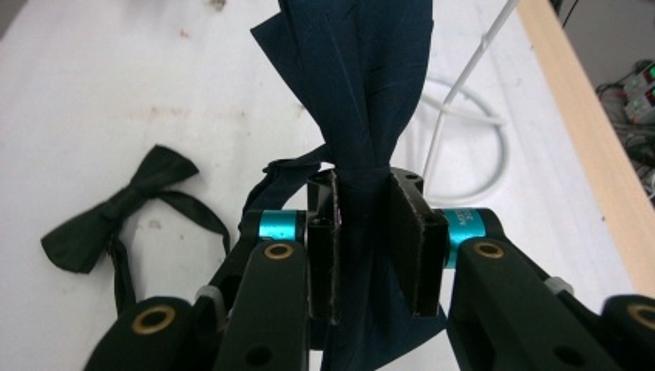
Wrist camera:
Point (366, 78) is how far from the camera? Depth: 3.2 inches.
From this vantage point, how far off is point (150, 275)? Estimated at 8.3 inches.
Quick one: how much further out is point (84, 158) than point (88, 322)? Approximately 1.9 inches.
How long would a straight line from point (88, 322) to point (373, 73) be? Roughly 8.5 inches.
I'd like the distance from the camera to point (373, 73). 3.2 inches from the camera.
